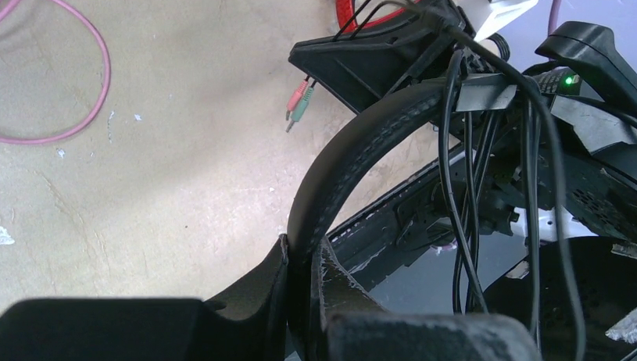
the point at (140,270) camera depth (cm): 35
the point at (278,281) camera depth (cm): 9
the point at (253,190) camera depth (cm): 41
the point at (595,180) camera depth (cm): 15
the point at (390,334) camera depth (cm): 3
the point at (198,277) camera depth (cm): 39
